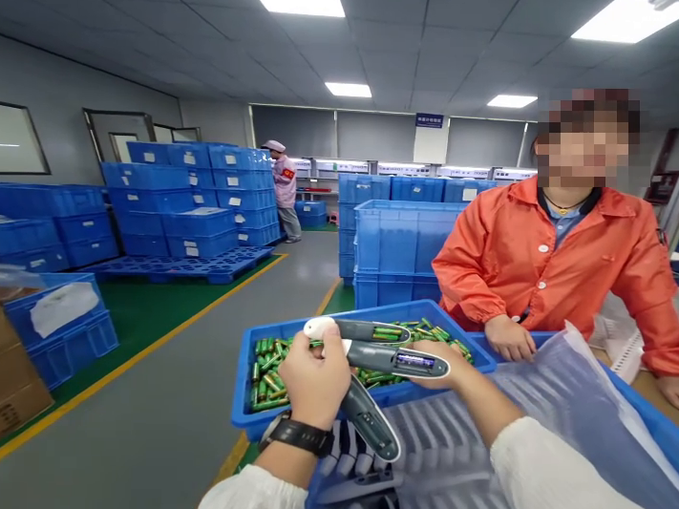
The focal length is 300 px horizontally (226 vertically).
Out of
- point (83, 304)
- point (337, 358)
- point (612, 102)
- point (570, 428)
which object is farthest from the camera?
point (83, 304)

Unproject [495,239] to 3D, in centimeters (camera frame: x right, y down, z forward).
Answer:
(36.3, -4.5, 63.4)

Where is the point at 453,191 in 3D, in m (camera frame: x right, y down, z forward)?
(0.819, -0.610, 2.019)

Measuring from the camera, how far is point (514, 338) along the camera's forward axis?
0.556 m

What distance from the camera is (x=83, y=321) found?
192.0 cm

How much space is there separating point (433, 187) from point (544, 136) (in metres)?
1.634

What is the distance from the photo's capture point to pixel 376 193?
2154 mm

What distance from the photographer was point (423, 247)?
95.1cm

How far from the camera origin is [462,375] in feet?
1.170

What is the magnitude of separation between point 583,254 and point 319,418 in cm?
62.3

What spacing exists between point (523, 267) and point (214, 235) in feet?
10.930

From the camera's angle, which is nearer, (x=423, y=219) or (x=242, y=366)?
(x=242, y=366)

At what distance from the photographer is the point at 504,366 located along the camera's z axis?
0.615 metres

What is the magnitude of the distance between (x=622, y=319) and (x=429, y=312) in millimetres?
602

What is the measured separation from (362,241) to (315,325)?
0.627m

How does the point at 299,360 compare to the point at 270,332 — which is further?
the point at 270,332

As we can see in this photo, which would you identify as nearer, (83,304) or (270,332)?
(270,332)

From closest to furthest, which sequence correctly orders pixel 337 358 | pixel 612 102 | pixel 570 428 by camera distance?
pixel 337 358, pixel 612 102, pixel 570 428

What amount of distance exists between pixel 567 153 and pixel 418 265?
0.618m

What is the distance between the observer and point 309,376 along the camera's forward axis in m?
0.363

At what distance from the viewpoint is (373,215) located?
3.070ft

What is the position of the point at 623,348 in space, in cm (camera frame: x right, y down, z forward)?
(69.9, 31.8, 60.3)

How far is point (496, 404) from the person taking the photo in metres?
0.314
